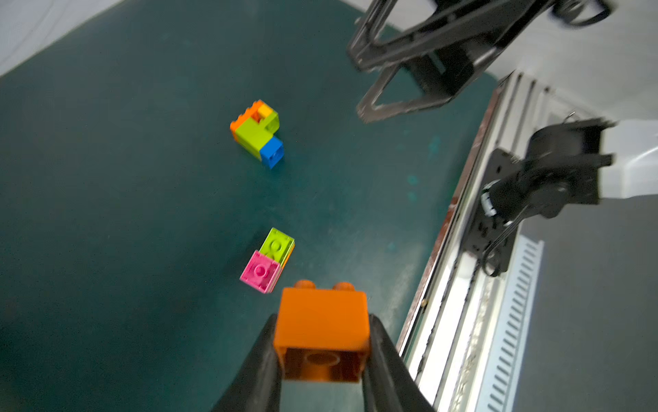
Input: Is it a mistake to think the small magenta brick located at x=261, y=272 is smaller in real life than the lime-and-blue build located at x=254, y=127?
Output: No
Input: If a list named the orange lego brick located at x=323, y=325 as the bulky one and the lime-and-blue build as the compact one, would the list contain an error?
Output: Yes
